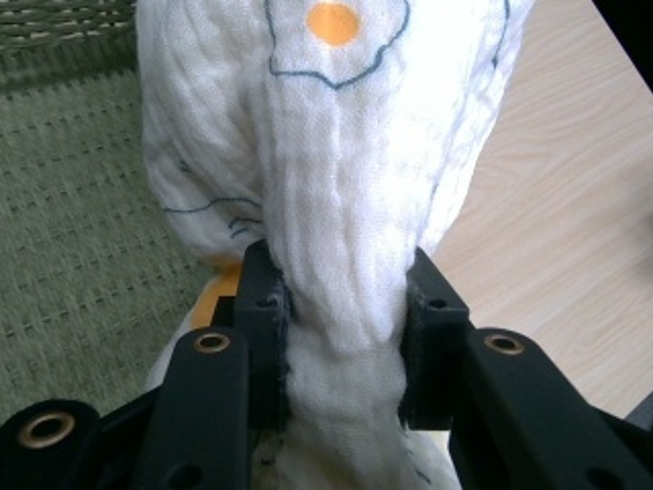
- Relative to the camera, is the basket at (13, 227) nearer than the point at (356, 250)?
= No
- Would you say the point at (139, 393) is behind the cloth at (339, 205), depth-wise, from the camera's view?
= Yes
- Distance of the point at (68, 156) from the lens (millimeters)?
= 289
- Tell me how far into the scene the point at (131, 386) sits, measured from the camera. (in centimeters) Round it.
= 27
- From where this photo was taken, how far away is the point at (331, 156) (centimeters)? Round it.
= 8
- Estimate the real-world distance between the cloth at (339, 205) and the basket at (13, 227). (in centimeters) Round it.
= 27
